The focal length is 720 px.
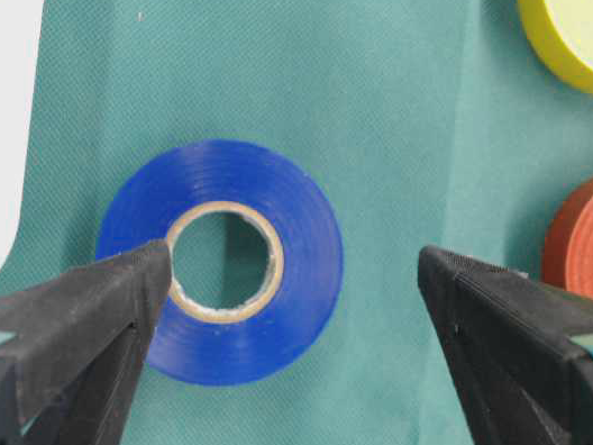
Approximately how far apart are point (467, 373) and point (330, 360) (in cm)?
10.1

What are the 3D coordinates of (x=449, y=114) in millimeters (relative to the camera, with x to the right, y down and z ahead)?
(52, -37, 244)

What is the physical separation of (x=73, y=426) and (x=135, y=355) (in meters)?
0.019

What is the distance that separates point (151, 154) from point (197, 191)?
0.083 ft

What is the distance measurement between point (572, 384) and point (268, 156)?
13.7 centimetres

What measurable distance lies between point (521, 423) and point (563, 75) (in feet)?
0.509

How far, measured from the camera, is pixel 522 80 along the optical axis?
0.815 feet

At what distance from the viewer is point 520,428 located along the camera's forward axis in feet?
0.417

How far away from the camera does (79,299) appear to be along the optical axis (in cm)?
11.8

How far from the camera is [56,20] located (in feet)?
0.735

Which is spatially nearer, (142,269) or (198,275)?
(142,269)

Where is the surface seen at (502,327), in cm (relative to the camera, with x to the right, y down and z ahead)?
(3.4, 1.7, 11.8)

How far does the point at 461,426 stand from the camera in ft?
0.792

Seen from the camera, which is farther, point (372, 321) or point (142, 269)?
point (372, 321)

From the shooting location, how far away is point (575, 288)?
229 millimetres

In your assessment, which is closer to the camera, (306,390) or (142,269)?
(142,269)

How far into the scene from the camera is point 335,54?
9.39 inches

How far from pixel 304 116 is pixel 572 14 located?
0.092m

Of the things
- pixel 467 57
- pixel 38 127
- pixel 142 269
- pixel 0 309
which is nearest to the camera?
pixel 0 309

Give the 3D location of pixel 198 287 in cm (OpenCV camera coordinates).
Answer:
(-3.2, 2.1, 22.9)

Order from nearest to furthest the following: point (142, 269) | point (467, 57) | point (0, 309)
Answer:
point (0, 309), point (142, 269), point (467, 57)

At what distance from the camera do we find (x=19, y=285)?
0.719 feet

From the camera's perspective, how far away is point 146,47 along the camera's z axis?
229 millimetres
